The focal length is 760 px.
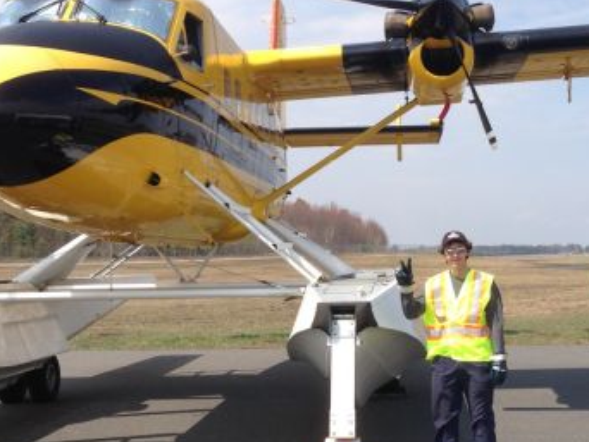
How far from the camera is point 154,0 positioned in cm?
675

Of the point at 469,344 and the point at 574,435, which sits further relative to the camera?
the point at 574,435

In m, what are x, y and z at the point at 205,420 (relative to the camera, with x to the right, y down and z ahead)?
(-0.89, 2.03, 7.72)

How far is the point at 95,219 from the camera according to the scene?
642 centimetres

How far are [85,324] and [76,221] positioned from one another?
3.40m

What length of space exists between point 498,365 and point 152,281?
14.6 ft

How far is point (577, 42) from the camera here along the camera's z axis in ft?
26.6

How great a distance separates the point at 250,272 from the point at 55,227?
35065 millimetres

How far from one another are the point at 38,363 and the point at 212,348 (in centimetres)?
548

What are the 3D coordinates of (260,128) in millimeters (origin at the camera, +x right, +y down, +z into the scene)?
(-381, -1090, 9135)

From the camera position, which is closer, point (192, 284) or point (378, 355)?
point (378, 355)

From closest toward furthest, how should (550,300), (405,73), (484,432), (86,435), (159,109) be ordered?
(484,432) < (159,109) < (86,435) < (405,73) < (550,300)

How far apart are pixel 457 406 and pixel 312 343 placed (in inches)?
50.1

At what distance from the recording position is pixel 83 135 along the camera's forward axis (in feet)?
18.0

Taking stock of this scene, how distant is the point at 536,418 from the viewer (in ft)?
23.6

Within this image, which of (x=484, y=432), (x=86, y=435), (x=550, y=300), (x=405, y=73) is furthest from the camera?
(x=550, y=300)

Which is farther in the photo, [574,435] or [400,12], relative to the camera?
[400,12]

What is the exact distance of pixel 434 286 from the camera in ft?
18.3

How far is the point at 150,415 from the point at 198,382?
6.24ft

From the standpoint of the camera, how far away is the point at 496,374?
5.12 meters

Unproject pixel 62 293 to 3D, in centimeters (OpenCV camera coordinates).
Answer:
(-190, 61, 650)

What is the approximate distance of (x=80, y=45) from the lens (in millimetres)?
5637

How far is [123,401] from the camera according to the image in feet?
29.6
